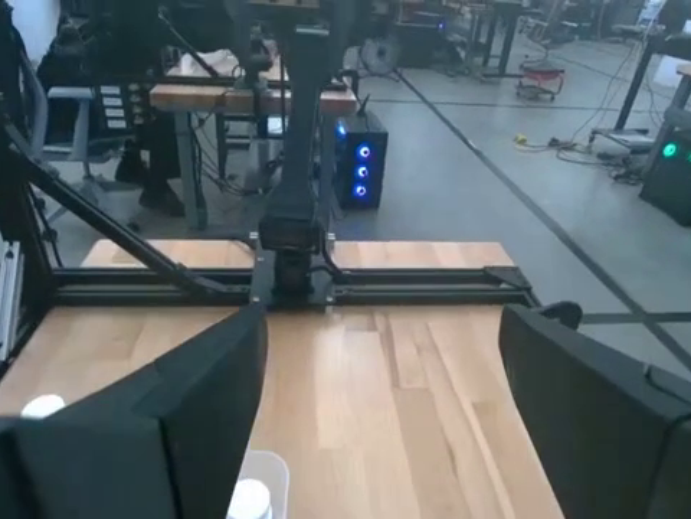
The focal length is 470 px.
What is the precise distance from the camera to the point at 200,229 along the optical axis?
7.352ft

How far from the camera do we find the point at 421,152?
3870 millimetres

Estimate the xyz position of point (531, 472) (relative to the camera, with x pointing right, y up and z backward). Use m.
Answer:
(0.200, -0.227, -0.498)

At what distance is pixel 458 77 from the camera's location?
587.6cm

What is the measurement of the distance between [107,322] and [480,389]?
1.693ft

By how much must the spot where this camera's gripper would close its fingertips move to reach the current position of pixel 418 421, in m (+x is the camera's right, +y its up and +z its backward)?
(0.075, -0.171, -0.434)

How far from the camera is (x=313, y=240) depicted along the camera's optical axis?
0.653 metres

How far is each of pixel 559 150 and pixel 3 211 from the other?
14.222 ft

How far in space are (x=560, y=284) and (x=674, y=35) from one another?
2.504m

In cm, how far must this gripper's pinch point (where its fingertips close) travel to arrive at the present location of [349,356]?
53.0

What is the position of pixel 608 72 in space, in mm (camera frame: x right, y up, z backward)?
(2858, 2030, -5022)

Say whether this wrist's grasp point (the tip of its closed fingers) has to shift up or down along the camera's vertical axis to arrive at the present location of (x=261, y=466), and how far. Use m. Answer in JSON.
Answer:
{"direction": "down", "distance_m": 0.196}

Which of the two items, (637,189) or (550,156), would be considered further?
(550,156)

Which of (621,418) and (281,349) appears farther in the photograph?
(281,349)

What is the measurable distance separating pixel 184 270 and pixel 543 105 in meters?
5.278

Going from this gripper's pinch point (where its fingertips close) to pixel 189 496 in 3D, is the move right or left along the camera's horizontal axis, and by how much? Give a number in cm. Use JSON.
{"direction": "left", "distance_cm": 3.2}

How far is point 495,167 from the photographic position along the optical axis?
3692 mm

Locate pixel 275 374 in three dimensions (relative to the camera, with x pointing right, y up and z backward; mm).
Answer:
(-89, -145, -591)

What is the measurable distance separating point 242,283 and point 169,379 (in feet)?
2.211

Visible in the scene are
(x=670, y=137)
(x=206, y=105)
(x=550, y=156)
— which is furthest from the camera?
(x=550, y=156)

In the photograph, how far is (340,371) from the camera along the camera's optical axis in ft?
1.978

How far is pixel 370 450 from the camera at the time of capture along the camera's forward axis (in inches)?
19.99

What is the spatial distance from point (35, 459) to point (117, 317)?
2.280 feet

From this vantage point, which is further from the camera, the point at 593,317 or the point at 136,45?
the point at 593,317

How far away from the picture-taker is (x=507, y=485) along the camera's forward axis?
48.3 centimetres

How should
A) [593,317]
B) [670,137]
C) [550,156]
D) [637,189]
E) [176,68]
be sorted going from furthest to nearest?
[550,156] → [637,189] → [670,137] → [593,317] → [176,68]

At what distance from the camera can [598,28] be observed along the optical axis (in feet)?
16.087
